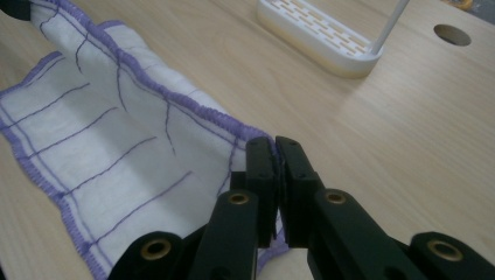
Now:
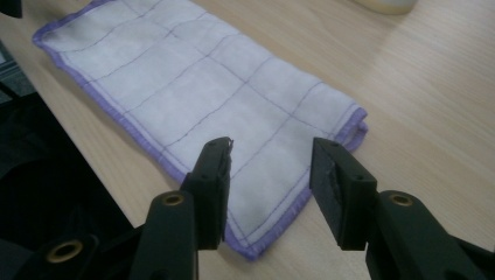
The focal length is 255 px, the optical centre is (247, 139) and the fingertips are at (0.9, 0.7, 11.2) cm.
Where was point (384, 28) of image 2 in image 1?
[340, 94]
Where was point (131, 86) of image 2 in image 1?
[76, 161]
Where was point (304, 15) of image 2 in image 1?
[261, 76]
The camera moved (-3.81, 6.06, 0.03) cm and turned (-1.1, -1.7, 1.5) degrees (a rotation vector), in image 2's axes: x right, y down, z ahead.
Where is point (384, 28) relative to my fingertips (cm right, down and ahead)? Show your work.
Match in image 1: (340, 94)
Lens distortion: small
Without the rotation = (340, 94) rotated by (1.1, 1.7, -1.5) degrees = (348, 86)
Parallax in y = 86 - 28 = 58 px
Pixels from centre = 86 - 139 = -53 px
Depth = (focal length * move down - pixels from centre * move ahead) / parallax = (255 * 6.06 - (-53) * 0.03) / 58 = (1545.3 - (-1.59)) / 58 = 1546.89 / 58 = 26.7 cm
Right of the camera ~ 14.6 cm
Down from the camera ~ -11.8 cm
From the fingertips = (right, down, depth) - fingertips = (14.6, -11.8, 26.7) - (0.9, 0.7, 11.2) = (13.7, -12.5, 15.5) cm
Would the fingertips close on that exact spot? no
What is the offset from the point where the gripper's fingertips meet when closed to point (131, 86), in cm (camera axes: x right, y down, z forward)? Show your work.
Match in image 1: (76, 161)
Lens distortion: small
Without the rotation = (76, 161) rotated by (1.1, 1.7, -1.5) degrees = (88, 160)
Parallax in y = 160 - 86 = 74 px
Pixels from centre = 160 - 139 = 21 px
Depth = (focal length * move down - pixels from centre * move ahead) / parallax = (255 * 6.06 - 21 * 0.03) / 74 = (1545.3 - 0.63) / 74 = 1544.67 / 74 = 20.9 cm
Right of the camera = (x - centre x) * depth / focal length = (131 - 247) * 20.9 / 255 = -9.5 cm
Down from the camera = (y - centre y) * depth / focal length = (86 - 139) * 20.9 / 255 = -4.3 cm
From the fingertips = (right, down, depth) - fingertips = (-9.5, -4.3, 20.9) - (0.9, 0.7, 11.2) = (-10.4, -5.0, 9.7) cm
Would the fingertips close on that exact spot? no
